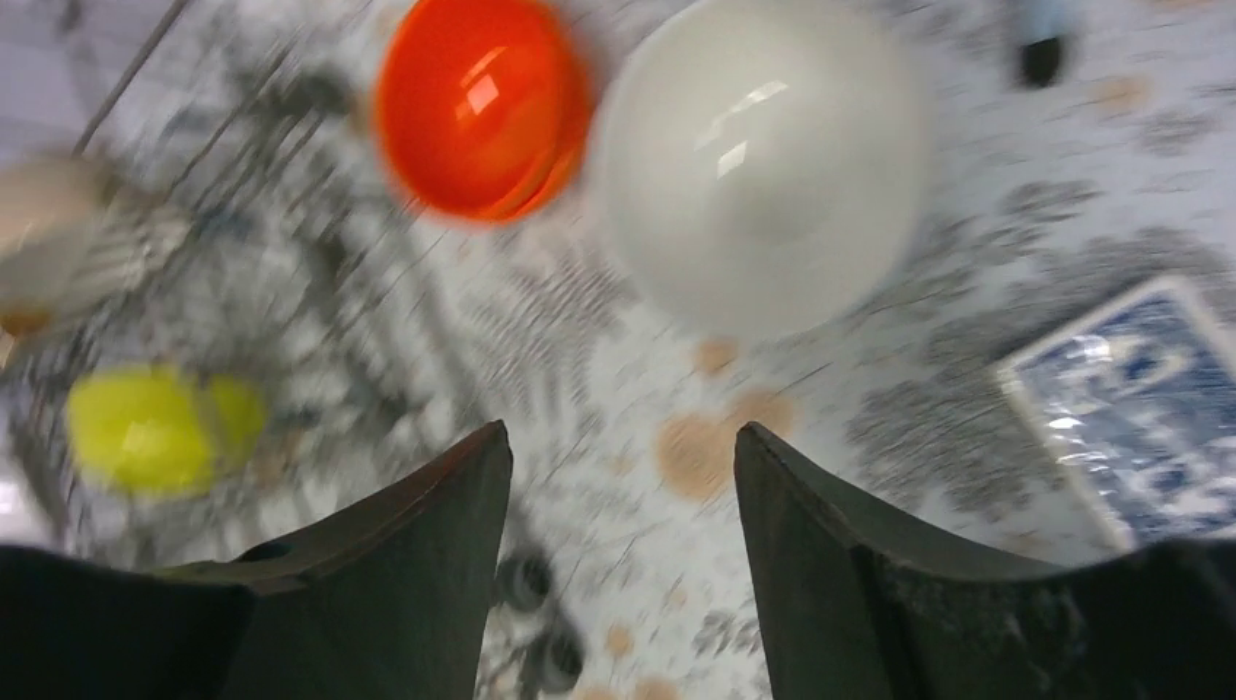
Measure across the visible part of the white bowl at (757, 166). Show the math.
Physical size ≈ 11.7 cm
Edge pixels: (591, 169), (926, 169)
Size in pixels = 926 − 591 = 335 px
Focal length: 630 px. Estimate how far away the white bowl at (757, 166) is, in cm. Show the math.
Distance from the camera = focal length × physical size / size in pixels = 630 × 11.7 / 335 = 22.0 cm
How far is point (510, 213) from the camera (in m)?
0.30
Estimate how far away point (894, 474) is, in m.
0.28
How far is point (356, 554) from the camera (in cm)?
7.3
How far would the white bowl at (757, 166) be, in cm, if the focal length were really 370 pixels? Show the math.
Distance from the camera = focal length × physical size / size in pixels = 370 × 11.7 / 335 = 12.9 cm
